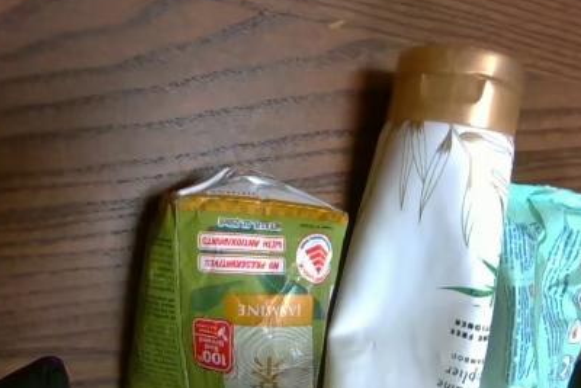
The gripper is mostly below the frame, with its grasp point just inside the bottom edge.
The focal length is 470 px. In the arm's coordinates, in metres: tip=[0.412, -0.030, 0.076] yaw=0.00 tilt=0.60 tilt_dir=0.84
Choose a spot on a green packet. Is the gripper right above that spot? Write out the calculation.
Green packet: pixel (247, 236)
Where the gripper would land: (248, 335)
Error right in the picture ≈ 0.000 m
Error up in the picture ≈ 0.027 m
Picture right, in the arm's axes = (cos(yaw), sin(yaw)) = (cos(0.00), sin(0.00)) = (1.000, 0.000)
Picture up, in the arm's axes = (-sin(yaw), cos(yaw)) = (0.000, 1.000)
Move = error right × picture right + error up × picture up = 0.000 × (1.000, 0.000) + 0.027 × (0.000, 1.000) = (0.000, 0.027) m
Goal = tip + move = (0.412, -0.030) + (0.000, 0.027) = (0.412, -0.003) m
Length of the move = √(0.000² + 0.027²) = 0.027 m
Lined up (within 0.02 m)? 0.027 ≥ 0.02, so no
